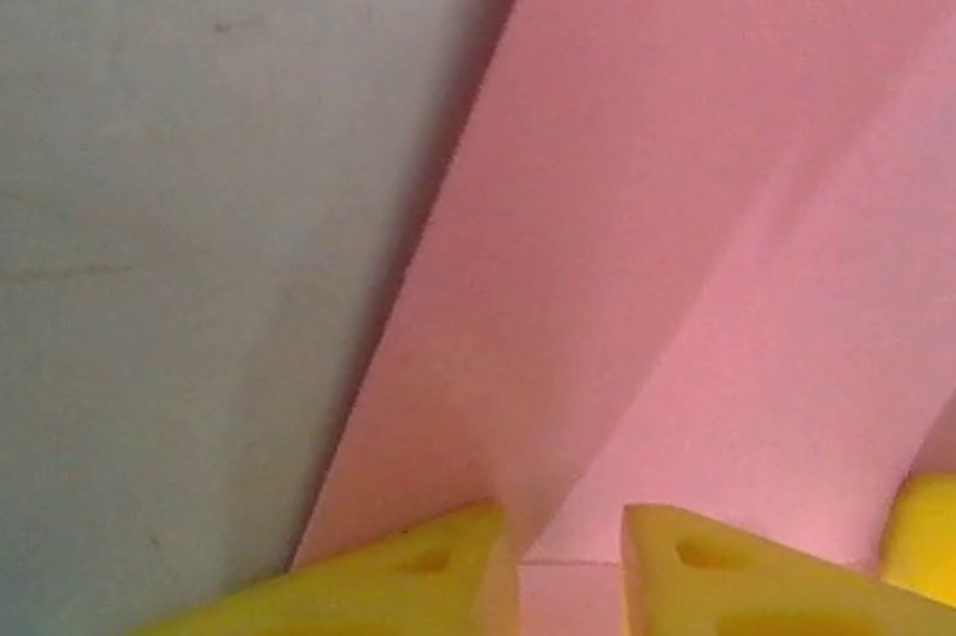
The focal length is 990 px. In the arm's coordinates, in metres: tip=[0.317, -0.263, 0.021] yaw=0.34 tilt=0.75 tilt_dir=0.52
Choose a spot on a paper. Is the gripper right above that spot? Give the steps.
Paper: at (791, 167)
Spot straight below the gripper: (540, 543)
Offset right in the picture ≈ 0.035 m
Offset up in the picture ≈ 0.031 m
Picture right, in the arm's axes = (cos(yaw), sin(yaw)) = (cos(0.34), sin(0.34)) = (0.943, 0.333)
Picture up, in the arm's axes = (-sin(yaw), cos(yaw)) = (-0.333, 0.943)
Move = offset right * picture right + offset up * picture up = 0.035 * (0.943, 0.333) + 0.031 * (-0.333, 0.943) = (0.023, 0.041) m
Goal = tip + move = (0.317, -0.263) + (0.023, 0.041) = (0.340, -0.222) m
Length of the move = sqrt(0.023^2 + 0.041^2) = 0.047 m
Lined up (within 0.02 m)? 0.047 >= 0.02, so no
